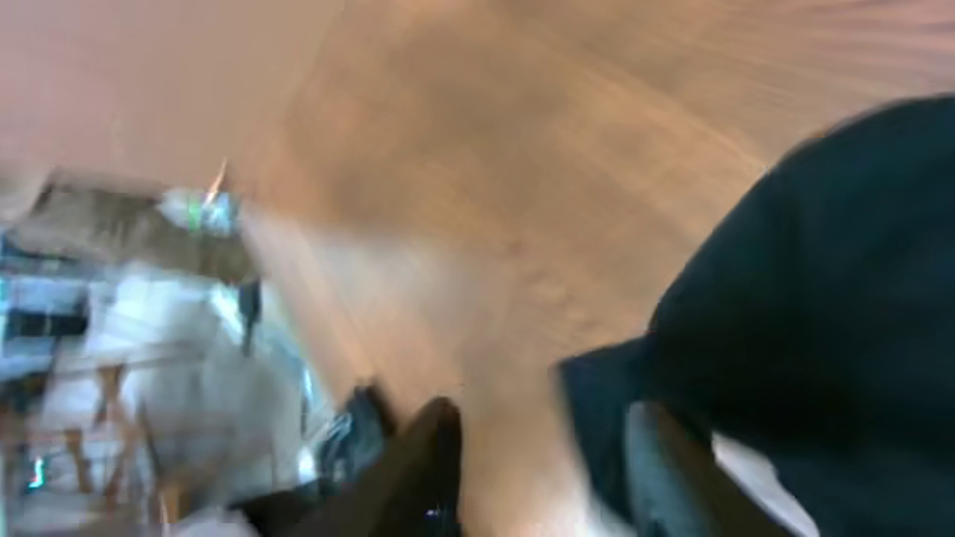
Input: Can you see if the black garment @ (892, 296) is left of the fingertips?
Output: No
Input: How far ahead along the tool axis is the black garment @ (892, 296) from the TCP?
Output: ~18.5 cm
